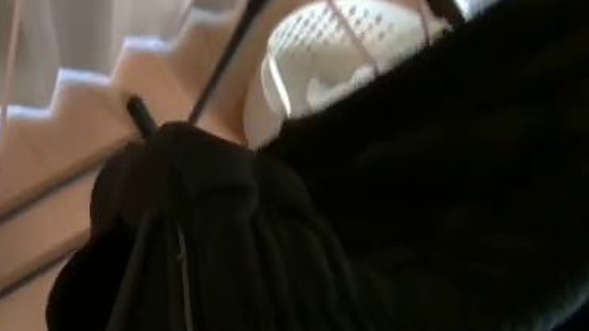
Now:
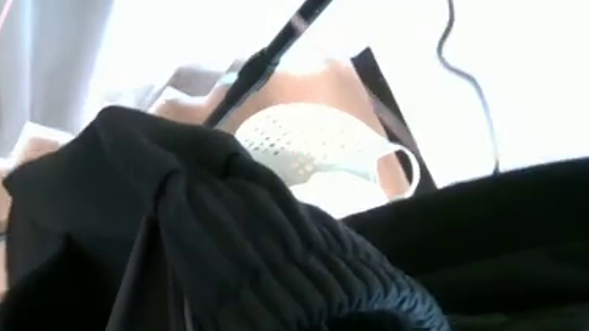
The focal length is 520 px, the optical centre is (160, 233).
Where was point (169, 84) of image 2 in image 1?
[192, 5]
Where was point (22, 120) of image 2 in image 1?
[55, 69]
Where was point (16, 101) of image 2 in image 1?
[46, 53]
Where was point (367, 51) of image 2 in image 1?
out of view
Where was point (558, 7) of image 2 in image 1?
out of view
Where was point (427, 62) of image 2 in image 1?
out of view
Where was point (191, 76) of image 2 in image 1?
out of view
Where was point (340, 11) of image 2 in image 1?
out of view
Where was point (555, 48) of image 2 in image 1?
out of view
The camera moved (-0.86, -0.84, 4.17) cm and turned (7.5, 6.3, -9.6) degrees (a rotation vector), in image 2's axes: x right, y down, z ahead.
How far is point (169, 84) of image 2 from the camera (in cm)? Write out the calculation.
Match in image 1: (192, 5)
Lens distortion: small
Corrected for the turn = (192, 5) rotated by (-7.5, -6.3, 9.6) degrees = (165, 86)
Disparity in x = 165 − 169 = -4 px, too small to triangulate
Depth by eye ≈ 144.3 cm
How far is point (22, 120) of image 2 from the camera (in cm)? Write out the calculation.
Match in image 1: (55, 69)
Lens distortion: small
Corrected for the turn = (55, 69) rotated by (-7.5, -6.3, 9.6) degrees = (22, 118)
Disparity in y = 118 − 120 = -2 px, too small to triangulate
Depth by eye ≈ 124.9 cm
